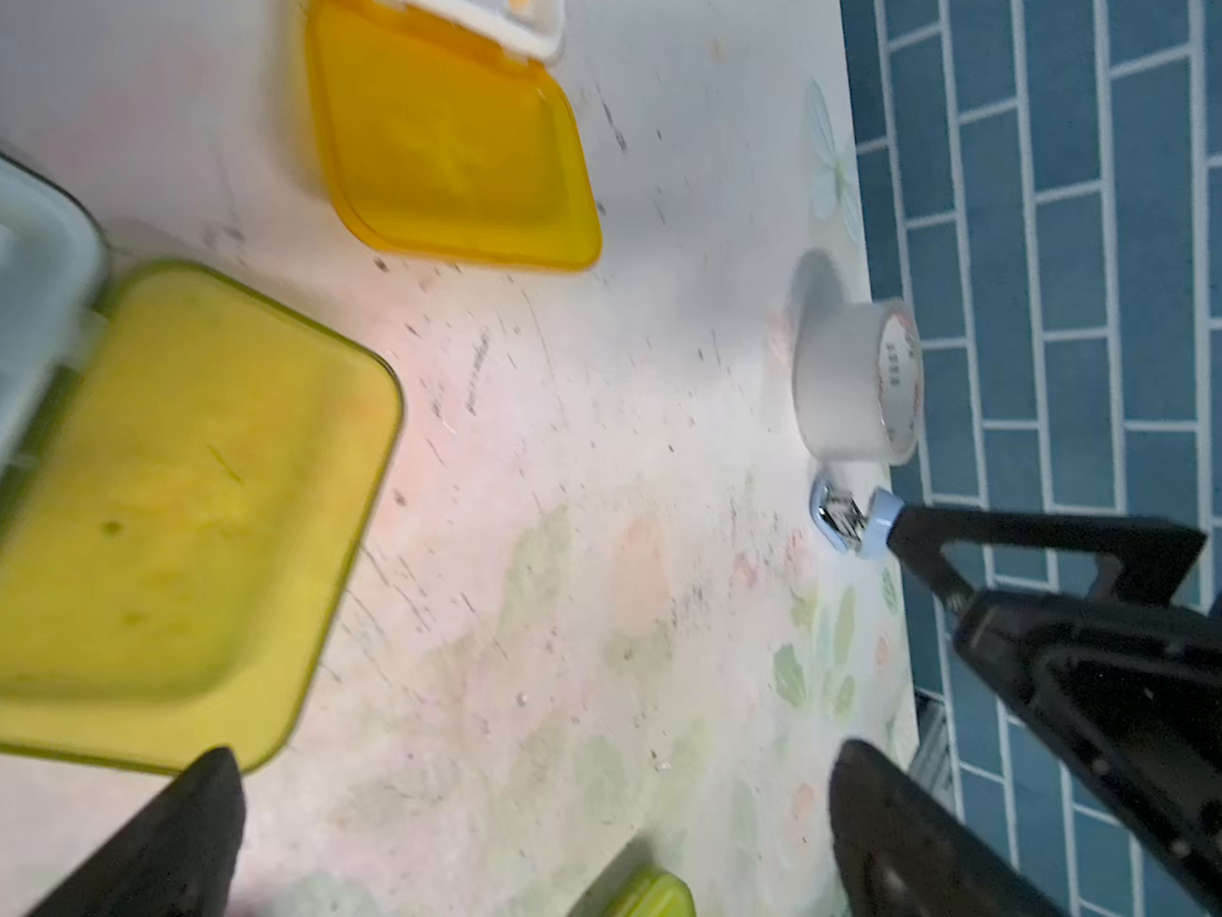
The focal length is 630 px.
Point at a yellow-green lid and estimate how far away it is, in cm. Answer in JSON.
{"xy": [135, 642], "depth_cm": 13.9}
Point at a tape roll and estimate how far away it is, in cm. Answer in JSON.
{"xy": [858, 365], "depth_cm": 35.0}
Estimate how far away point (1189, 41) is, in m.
0.374
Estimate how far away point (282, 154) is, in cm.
16.7
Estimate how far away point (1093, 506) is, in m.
0.464
